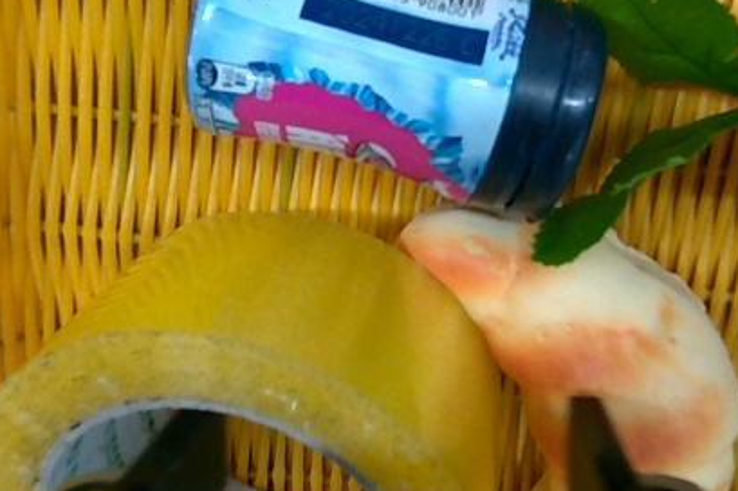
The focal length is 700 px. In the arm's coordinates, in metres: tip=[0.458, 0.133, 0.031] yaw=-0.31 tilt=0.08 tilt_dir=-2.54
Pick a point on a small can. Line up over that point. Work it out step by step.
Small can: at (457, 82)
Spot straight below the gripper: (402, 421)
Offset right in the picture: about 0.015 m
Offset up in the picture: about 0.079 m
Picture right, in the arm's axes = (cos(yaw), sin(yaw)) = (cos(-0.31), sin(-0.31)) = (0.952, -0.305)
Picture up, in the arm's axes = (-sin(yaw), cos(yaw)) = (0.305, 0.952)
Move = offset right * picture right + offset up * picture up = 0.015 * (0.952, -0.305) + 0.079 * (0.305, 0.952) = (0.038, 0.071) m
New position = tip + move = (0.458, 0.133) + (0.038, 0.071) = (0.496, 0.204) m
Distance to move = sqrt(0.038^2 + 0.071^2) = 0.081 m
Lined up before the move (within 0.02 m)? 0.081 >= 0.02, so no
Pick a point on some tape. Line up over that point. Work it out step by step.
Tape: at (293, 325)
Spot straight below the gripper: (402, 421)
Offset right in the picture: about -0.017 m
Offset up in the picture: about 0.034 m
Picture right, in the arm's axes = (cos(yaw), sin(yaw)) = (cos(-0.31), sin(-0.31)) = (0.952, -0.305)
Picture up, in the arm's axes = (-sin(yaw), cos(yaw)) = (0.305, 0.952)
Move = offset right * picture right + offset up * picture up = -0.017 * (0.952, -0.305) + 0.034 * (0.305, 0.952) = (-0.006, 0.038) m
New position = tip + move = (0.458, 0.133) + (-0.006, 0.038) = (0.452, 0.171) m
Distance to move = sqrt((-0.006)^2 + 0.038^2) = 0.038 m
Lined up before the move (within 0.02 m)? 0.038 >= 0.02, so no
